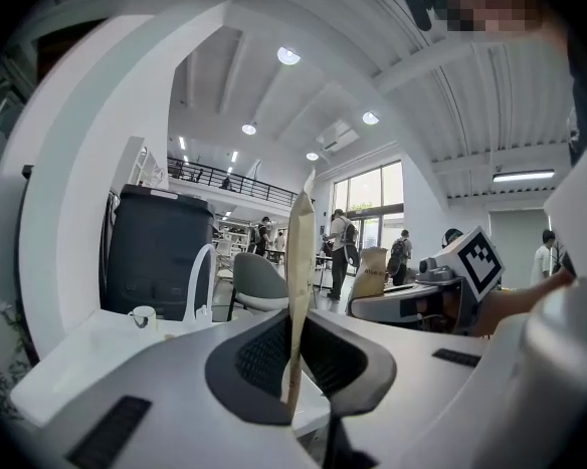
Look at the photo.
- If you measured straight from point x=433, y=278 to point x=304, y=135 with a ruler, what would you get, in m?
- Roughly 6.23 meters.
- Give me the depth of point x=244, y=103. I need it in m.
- Roughly 3.97 meters.
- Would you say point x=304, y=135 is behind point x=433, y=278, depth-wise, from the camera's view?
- Yes.
